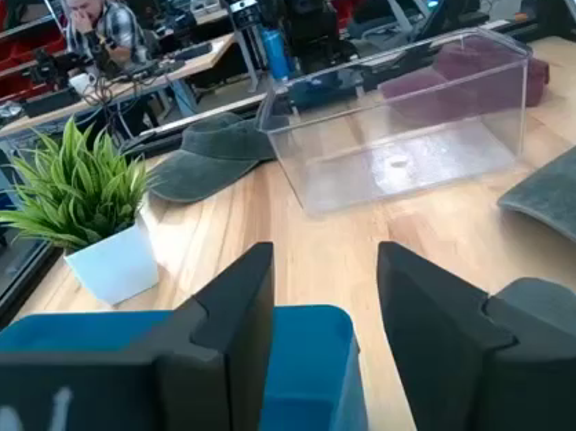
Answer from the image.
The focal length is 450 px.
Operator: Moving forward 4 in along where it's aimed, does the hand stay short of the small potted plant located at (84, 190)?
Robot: Yes
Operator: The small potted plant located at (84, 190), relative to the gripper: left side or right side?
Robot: Left
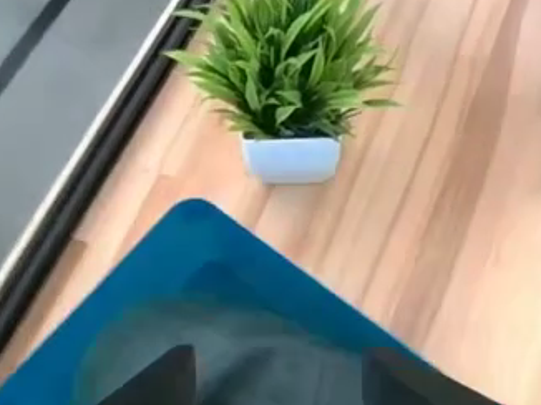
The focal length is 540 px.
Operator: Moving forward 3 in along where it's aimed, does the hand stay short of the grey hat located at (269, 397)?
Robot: Yes
